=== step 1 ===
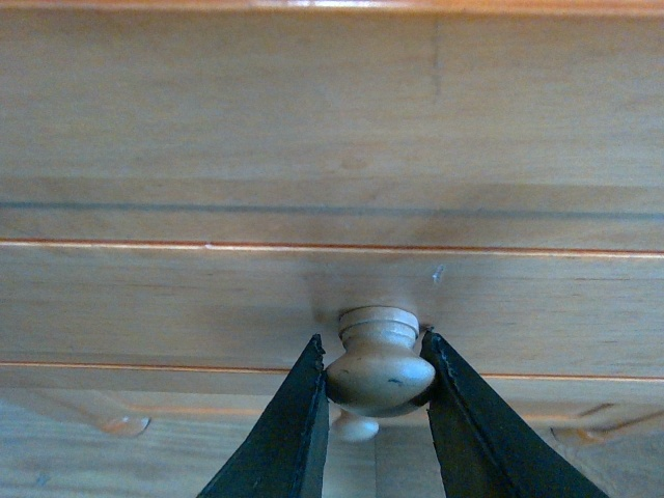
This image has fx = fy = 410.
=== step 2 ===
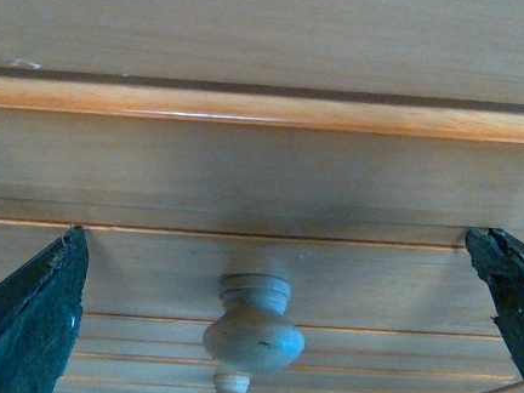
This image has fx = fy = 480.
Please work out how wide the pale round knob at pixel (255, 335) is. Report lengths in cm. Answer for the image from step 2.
Approximately 1.9 cm.
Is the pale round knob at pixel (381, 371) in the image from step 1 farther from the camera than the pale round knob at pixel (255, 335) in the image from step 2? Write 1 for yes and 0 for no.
0
